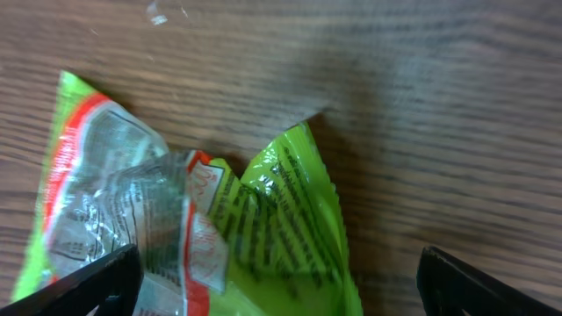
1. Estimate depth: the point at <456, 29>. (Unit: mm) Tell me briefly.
97 millimetres or so.
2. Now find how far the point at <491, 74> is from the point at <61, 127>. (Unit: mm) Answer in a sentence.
They're about 173 millimetres apart.
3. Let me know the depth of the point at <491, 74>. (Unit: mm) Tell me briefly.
Estimated at 97 millimetres.
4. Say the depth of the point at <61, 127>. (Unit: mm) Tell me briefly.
125 millimetres from the camera.
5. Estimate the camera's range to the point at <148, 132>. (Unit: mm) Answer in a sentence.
The point at <148, 132> sits about 125 millimetres away.
